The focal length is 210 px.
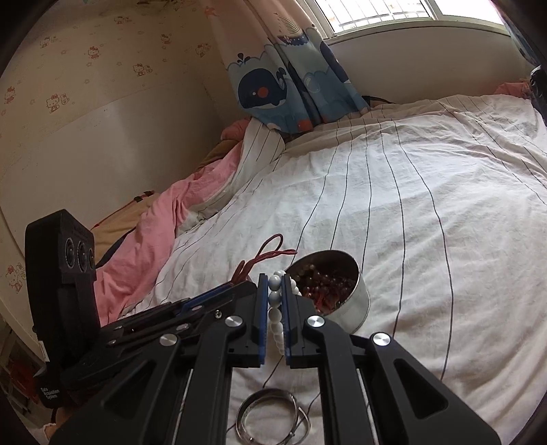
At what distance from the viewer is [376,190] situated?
0.371 m

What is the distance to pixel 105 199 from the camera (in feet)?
2.125

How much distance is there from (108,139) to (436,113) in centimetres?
128.3

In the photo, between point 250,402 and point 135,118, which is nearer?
point 250,402

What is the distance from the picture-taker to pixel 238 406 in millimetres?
151

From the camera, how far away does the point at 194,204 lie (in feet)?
1.960

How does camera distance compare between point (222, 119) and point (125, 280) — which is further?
point (222, 119)

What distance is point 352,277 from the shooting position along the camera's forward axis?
20.3 cm

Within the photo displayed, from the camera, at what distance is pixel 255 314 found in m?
0.082

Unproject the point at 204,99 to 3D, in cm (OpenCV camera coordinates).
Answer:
(-43.3, -81.0, 107.8)

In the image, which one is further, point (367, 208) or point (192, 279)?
point (192, 279)

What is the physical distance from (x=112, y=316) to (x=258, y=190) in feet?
1.745

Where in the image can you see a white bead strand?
(276, 325)

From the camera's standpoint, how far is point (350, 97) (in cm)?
71.2

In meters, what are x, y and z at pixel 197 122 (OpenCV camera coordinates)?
(-0.444, -0.621, 1.043)

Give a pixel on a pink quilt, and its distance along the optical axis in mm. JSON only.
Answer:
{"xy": [154, 233], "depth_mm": 439}

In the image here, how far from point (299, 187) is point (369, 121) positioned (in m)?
0.435

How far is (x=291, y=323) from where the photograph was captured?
7.7 cm

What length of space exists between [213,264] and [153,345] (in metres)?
0.312
